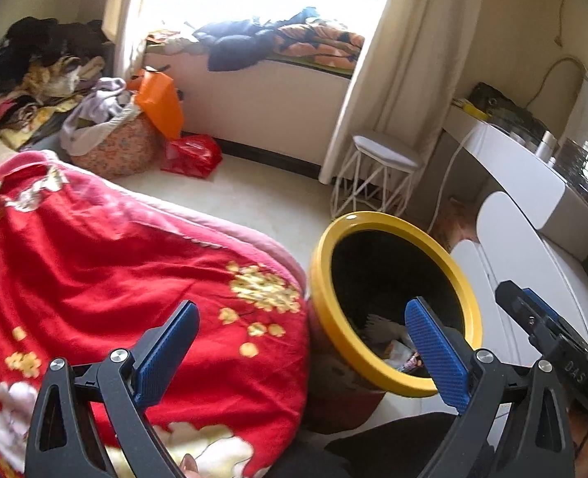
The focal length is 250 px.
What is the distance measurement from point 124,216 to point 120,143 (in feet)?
3.52

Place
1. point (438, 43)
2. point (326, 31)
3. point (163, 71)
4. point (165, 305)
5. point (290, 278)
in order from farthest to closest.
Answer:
point (163, 71)
point (326, 31)
point (438, 43)
point (290, 278)
point (165, 305)

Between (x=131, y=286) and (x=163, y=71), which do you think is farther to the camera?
(x=163, y=71)

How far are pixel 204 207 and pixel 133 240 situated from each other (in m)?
0.92

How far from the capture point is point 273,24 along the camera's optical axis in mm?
990

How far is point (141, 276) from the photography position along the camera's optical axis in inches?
9.75

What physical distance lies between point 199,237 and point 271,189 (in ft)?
3.53

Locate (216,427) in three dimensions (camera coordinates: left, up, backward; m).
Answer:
(0.065, -0.157, -0.161)

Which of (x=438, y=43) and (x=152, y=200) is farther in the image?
(x=438, y=43)

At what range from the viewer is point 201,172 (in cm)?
129.8

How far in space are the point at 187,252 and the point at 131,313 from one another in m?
0.11

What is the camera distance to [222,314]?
0.24m

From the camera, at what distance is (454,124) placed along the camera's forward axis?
910mm

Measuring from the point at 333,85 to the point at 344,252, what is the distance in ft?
3.71

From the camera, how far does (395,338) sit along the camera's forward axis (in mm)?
389

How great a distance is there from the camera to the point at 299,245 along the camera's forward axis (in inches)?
42.53

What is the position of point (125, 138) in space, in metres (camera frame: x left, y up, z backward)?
(0.872, 0.510, -1.020)

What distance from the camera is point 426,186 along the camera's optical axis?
4.134ft

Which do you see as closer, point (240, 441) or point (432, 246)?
point (240, 441)

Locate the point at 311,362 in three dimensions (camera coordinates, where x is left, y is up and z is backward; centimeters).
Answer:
(-2.2, -15.6, -29.2)

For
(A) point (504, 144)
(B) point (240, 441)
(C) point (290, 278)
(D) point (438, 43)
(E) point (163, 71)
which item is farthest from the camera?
(E) point (163, 71)

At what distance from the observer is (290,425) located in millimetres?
185

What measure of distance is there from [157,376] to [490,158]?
36.38 inches
